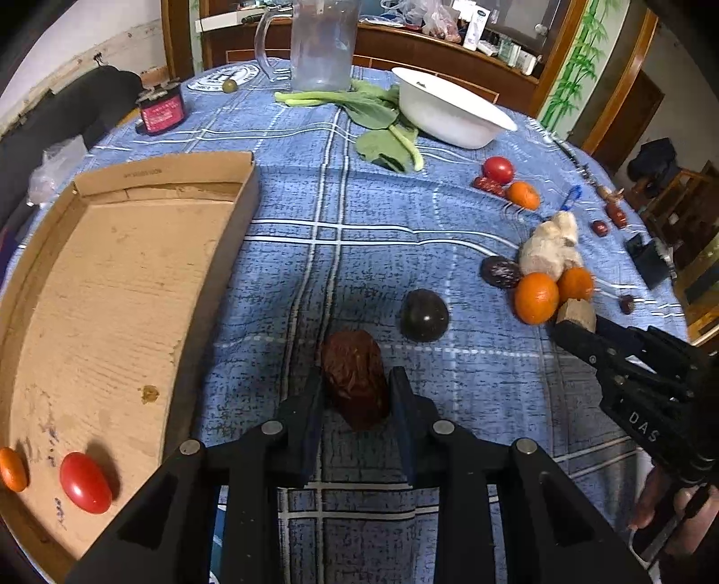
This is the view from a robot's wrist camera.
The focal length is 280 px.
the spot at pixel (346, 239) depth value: 17 cm
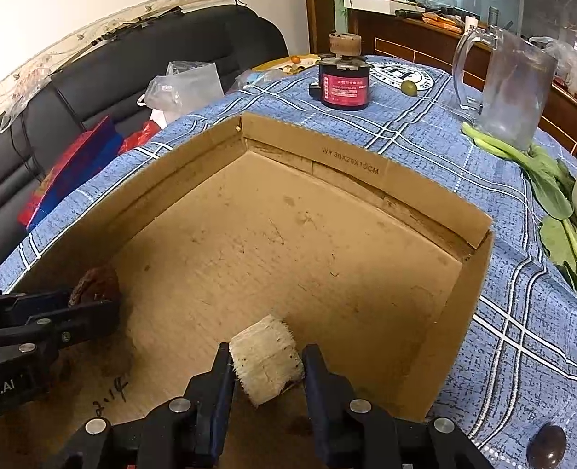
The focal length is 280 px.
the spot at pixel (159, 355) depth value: 13 cm
